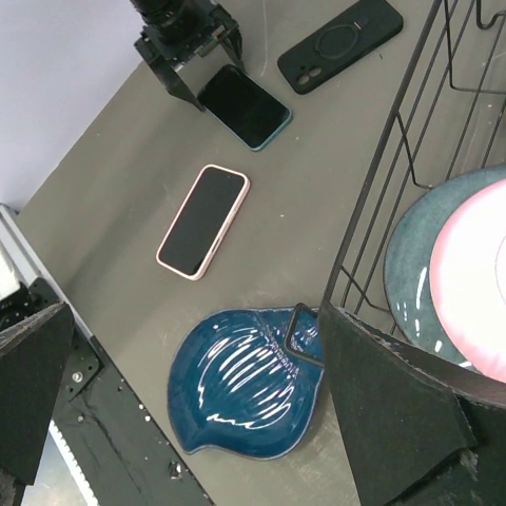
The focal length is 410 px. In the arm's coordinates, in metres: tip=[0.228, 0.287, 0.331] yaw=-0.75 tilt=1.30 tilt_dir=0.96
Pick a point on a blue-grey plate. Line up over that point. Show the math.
Blue-grey plate: pixel (241, 395)
Where the gripper would land: (335, 387)
Offset right in the picture ≈ -0.091 m
Offset up in the picture ≈ -0.007 m
Picture right, in the arm's axes = (cos(yaw), sin(yaw)) = (cos(-0.75), sin(-0.75)) = (0.732, -0.682)
Picture up, in the arm's axes = (-sin(yaw), cos(yaw)) = (0.682, 0.732)
Move = offset right * picture right + offset up * picture up = -0.091 * (0.732, -0.682) + (-0.007) * (0.682, 0.732) = (-0.071, 0.057) m
New position = tip + move = (0.228, 0.287) + (-0.071, 0.057) = (0.157, 0.344) m
Length of the move = sqrt((-0.071)^2 + 0.057^2) = 0.091 m
Lined up already (within 0.02 m)? 0.091 >= 0.02, so no
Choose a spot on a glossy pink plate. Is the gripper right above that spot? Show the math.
Glossy pink plate: pixel (487, 252)
Where the gripper would land: (335, 387)
Offset right in the picture ≈ 0.143 m
Offset up in the picture ≈ 0.093 m
Picture right, in the arm's axes = (cos(yaw), sin(yaw)) = (cos(-0.75), sin(-0.75)) = (0.732, -0.682)
Picture up, in the arm's axes = (-sin(yaw), cos(yaw)) = (0.682, 0.732)
Move = offset right * picture right + offset up * picture up = 0.143 * (0.732, -0.682) + 0.093 * (0.682, 0.732) = (0.168, -0.029) m
New position = tip + move = (0.228, 0.287) + (0.168, -0.029) = (0.396, 0.258) m
Length of the move = sqrt(0.168^2 + (-0.029)^2) = 0.170 m
Lined up (within 0.02 m)? 0.170 >= 0.02, so no
